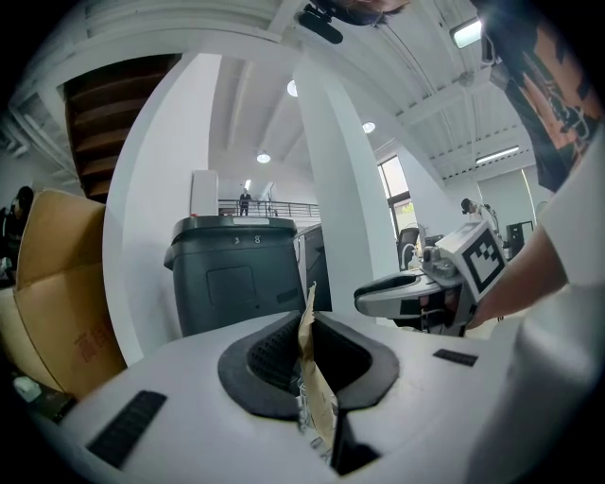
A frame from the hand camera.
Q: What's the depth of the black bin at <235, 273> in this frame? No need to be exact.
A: Around 48 cm.
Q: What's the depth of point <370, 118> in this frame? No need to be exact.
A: Around 137 cm.
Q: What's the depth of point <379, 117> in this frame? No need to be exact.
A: Around 134 cm.
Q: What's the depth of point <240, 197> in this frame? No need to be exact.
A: Around 563 cm.
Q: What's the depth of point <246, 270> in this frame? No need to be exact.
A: Around 50 cm.
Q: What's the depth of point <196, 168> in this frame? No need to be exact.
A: Around 135 cm.
